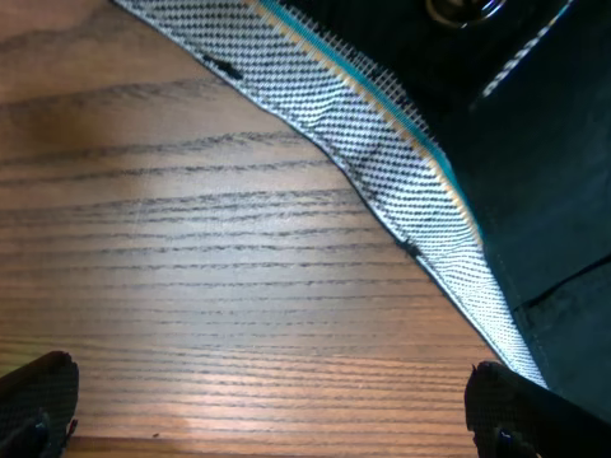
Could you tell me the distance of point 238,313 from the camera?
148 millimetres

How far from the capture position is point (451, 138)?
0.121 meters

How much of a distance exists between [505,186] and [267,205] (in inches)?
2.90

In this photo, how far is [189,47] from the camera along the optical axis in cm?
9.8

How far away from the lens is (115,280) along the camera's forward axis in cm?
13.4

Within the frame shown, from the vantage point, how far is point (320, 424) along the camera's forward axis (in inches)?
7.54

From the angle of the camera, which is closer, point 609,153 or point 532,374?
point 609,153

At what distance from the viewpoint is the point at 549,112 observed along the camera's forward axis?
0.392 ft

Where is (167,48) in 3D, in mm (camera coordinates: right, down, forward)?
(-34, -44, 98)

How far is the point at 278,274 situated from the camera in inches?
5.51

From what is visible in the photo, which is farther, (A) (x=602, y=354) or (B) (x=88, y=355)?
(A) (x=602, y=354)

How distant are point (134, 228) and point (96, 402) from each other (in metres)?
0.092

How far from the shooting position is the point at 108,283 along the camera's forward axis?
0.134 m

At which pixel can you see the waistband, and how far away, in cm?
(377, 127), 11.2 cm

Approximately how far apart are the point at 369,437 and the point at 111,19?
0.200 m

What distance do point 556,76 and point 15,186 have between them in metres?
0.152

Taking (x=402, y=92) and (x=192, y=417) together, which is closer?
(x=402, y=92)

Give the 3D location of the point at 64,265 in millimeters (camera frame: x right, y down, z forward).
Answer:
(-78, 12, 128)
